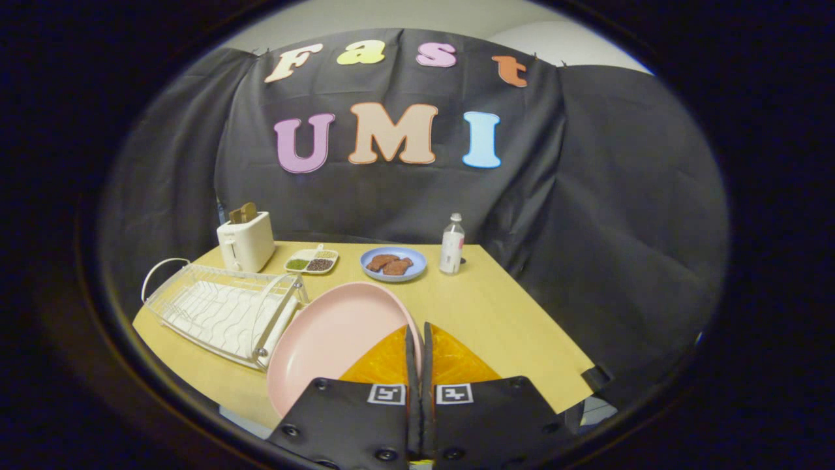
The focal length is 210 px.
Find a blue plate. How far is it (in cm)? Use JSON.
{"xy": [401, 252], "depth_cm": 72.9}
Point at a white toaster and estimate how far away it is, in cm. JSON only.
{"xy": [244, 239], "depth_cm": 46.1}
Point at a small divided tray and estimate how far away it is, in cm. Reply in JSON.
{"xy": [311, 262], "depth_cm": 62.6}
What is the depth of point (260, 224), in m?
0.553
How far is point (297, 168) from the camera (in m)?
0.769
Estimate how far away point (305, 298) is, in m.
0.422
